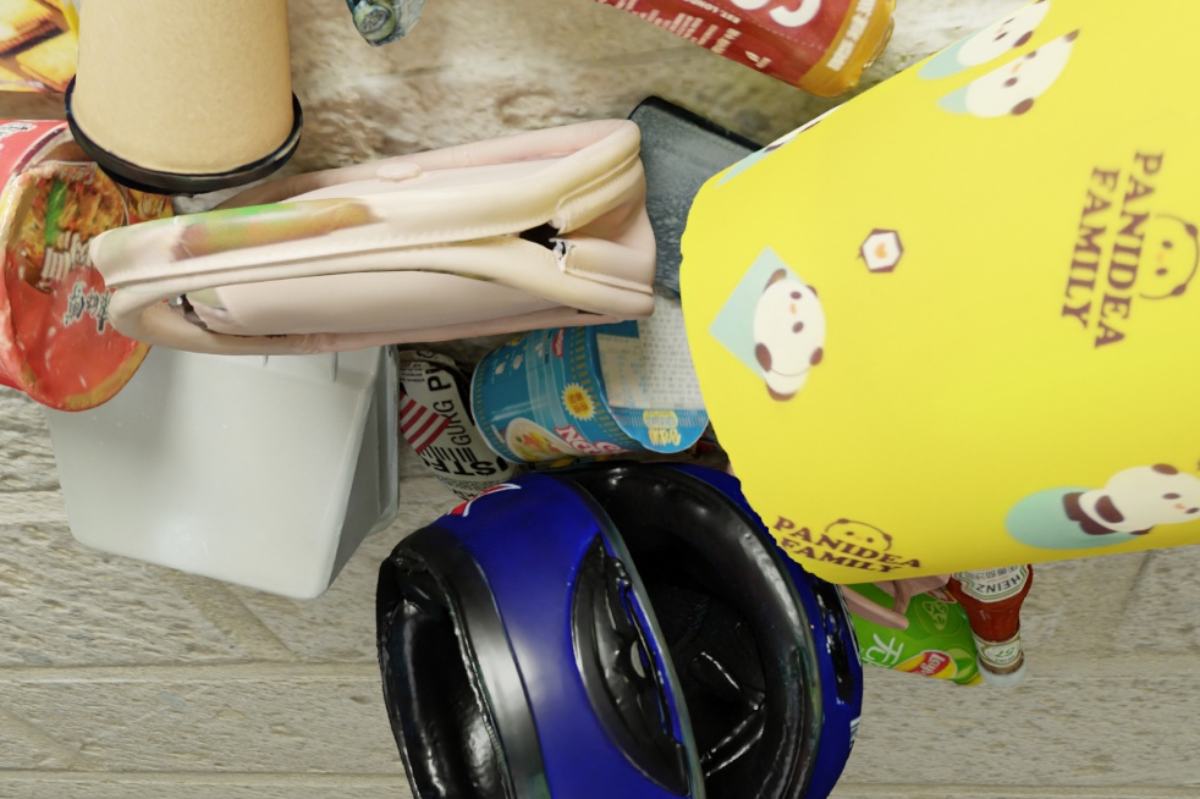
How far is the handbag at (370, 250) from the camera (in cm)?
43.6
